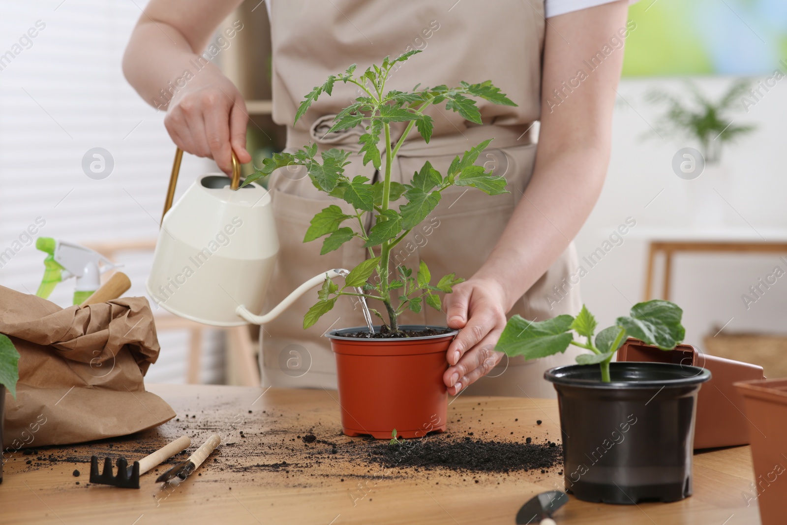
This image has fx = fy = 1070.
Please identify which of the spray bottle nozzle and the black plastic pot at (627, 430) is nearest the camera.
black plastic pot
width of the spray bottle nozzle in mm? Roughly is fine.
80
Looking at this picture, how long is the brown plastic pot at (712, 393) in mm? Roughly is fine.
137
